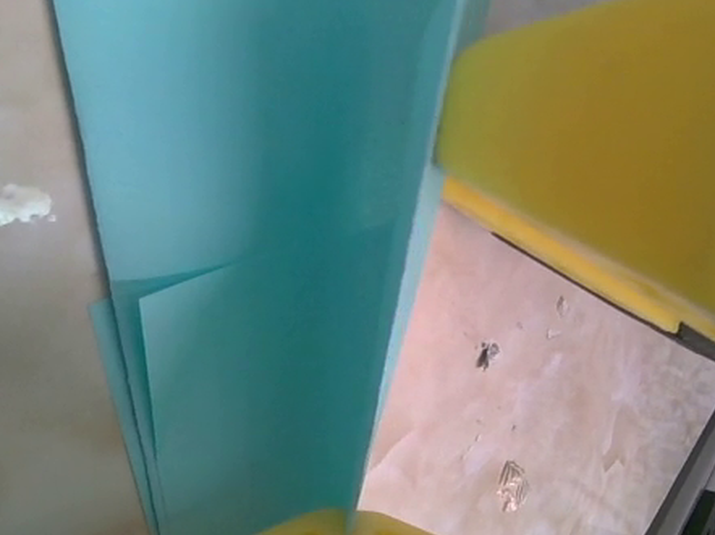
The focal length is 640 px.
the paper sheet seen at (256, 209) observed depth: 9.1cm
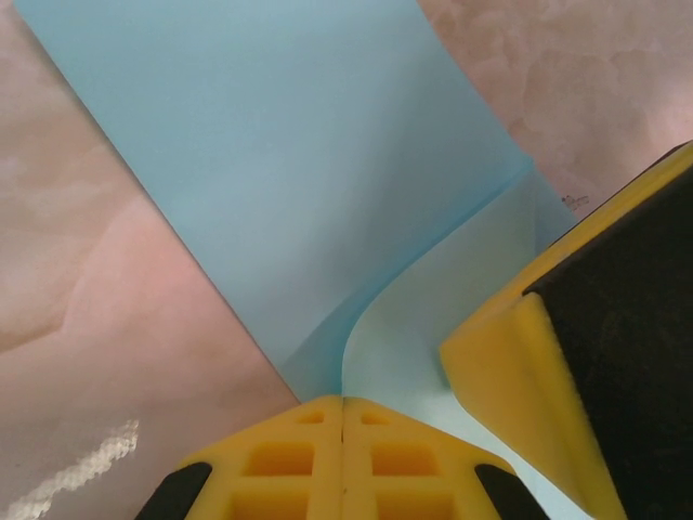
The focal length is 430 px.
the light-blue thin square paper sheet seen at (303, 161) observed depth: 10.7cm
